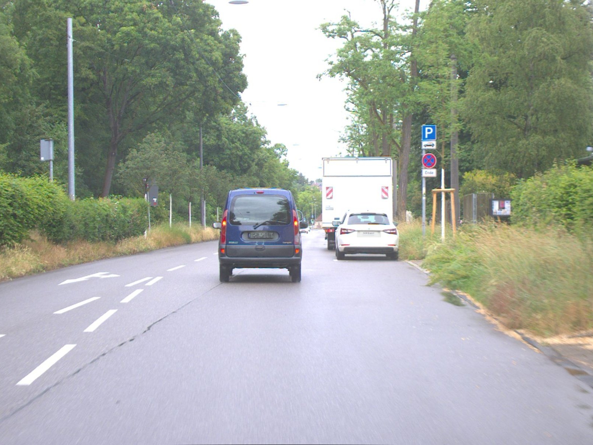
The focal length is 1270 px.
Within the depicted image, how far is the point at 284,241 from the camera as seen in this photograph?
78.0 feet

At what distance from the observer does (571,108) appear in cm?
5797

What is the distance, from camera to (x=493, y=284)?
1764cm

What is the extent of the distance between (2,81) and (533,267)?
4364 cm

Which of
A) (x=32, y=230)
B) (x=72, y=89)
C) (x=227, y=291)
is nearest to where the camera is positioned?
(x=227, y=291)

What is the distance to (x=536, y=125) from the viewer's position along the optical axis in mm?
60974

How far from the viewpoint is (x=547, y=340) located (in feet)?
45.9

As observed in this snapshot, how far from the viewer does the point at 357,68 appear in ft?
184

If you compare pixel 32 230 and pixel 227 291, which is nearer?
pixel 227 291

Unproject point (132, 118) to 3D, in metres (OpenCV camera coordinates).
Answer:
(-10.35, -6.51, 79.76)

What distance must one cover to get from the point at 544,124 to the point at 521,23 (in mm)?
5940

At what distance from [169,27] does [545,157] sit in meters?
25.2

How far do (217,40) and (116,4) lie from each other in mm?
6316

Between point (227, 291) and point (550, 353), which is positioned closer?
point (550, 353)

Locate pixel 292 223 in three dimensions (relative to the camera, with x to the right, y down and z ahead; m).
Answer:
(-0.07, 0.02, 23.76)

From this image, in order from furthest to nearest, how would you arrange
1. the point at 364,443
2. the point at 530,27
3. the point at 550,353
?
the point at 530,27
the point at 550,353
the point at 364,443

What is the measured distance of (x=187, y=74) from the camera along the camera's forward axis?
243ft

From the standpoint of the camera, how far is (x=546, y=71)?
5893 centimetres

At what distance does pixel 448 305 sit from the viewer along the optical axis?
1955 cm

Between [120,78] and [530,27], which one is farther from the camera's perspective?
[120,78]

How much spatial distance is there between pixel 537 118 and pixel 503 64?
474 inches

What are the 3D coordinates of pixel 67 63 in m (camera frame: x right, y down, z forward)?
(-13.20, -9.05, 72.84)

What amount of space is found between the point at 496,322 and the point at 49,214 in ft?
57.0
